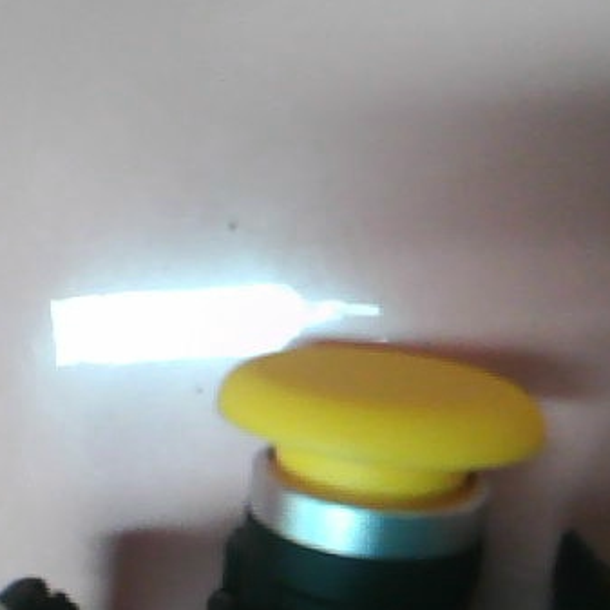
Operator: how wide would u say the yellow cap is
I need it in mm. No need to be exact. Use a full sentence.
Robot: The span of the yellow cap from edge to edge is 35 millimeters.
Operator: From this vantage point, how far off is the yellow cap (mm)? No need to be exact. Use a full sentence.
Robot: The photo places the yellow cap at a depth of 94 millimeters.
